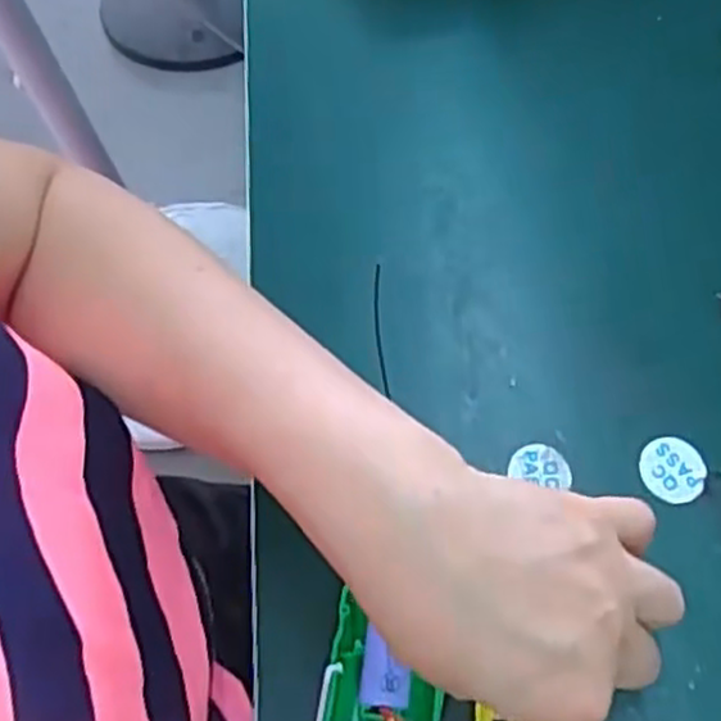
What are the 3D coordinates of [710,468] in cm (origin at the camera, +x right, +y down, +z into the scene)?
(15.3, 4.5, 37.6)

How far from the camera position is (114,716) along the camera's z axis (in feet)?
0.90

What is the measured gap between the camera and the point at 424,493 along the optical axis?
0.884 ft

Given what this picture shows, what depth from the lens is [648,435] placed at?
383mm

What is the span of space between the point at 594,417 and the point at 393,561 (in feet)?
0.50

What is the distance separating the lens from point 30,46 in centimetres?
79.4

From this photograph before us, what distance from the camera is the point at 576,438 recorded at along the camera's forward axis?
38.6 centimetres

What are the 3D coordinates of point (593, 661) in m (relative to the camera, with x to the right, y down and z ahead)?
(0.070, 0.085, 0.270)

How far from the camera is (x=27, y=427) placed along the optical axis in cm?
28.5

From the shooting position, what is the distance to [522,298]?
419 mm

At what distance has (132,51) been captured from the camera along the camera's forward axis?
1552mm

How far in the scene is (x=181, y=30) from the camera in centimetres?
148.0

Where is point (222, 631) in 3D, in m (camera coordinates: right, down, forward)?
(-0.065, 0.129, 0.479)
